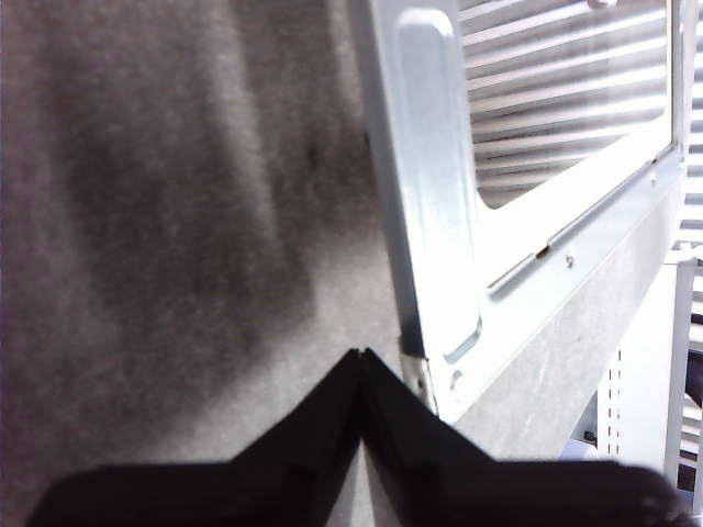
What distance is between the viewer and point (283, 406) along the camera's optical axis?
14.0 cm

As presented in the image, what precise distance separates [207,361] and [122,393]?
20 millimetres

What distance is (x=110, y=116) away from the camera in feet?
0.319

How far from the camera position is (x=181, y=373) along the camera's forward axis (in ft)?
0.377

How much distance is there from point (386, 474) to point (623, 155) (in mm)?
181

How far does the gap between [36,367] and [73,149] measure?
0.133 ft

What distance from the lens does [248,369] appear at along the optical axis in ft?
0.425

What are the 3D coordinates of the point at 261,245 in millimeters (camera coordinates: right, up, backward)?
(-25, 5, -128)

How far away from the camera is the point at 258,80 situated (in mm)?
122

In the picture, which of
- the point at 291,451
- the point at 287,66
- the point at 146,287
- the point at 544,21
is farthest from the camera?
the point at 544,21

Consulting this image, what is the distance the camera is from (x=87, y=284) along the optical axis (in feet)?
0.319

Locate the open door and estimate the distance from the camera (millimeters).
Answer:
(441, 221), 97 millimeters

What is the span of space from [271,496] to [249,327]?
78 mm

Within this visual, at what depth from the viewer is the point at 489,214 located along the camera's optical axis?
125mm

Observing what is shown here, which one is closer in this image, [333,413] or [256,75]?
[333,413]

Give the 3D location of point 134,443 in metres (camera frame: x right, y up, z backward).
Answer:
(-0.048, -0.038, -0.108)

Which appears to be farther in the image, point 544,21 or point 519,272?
point 544,21

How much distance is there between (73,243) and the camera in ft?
0.310
